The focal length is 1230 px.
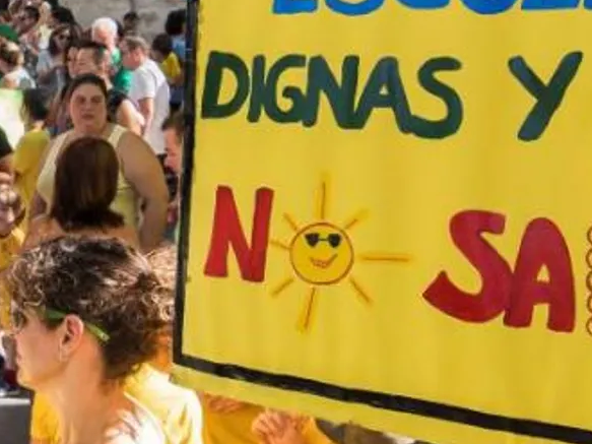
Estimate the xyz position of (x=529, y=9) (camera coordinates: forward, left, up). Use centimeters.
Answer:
(168, -30, 28)

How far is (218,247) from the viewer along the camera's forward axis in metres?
1.91

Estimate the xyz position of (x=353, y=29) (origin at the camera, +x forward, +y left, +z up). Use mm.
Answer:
(1807, -81, 279)

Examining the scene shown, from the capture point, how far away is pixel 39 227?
15.4ft

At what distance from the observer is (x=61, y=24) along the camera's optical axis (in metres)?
13.3

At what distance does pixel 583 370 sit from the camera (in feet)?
5.43

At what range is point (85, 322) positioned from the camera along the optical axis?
2391 millimetres

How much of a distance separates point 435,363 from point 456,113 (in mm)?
343

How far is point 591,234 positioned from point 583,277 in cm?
6

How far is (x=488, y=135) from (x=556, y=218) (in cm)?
14

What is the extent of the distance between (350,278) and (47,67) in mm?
9719

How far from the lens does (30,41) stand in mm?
12763

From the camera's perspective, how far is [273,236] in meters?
1.86

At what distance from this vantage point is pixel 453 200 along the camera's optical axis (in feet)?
5.65

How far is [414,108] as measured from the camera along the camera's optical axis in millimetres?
1756

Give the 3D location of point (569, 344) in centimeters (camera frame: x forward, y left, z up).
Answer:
(166, -34, -16)

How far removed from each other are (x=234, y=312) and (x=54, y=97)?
6.35 m
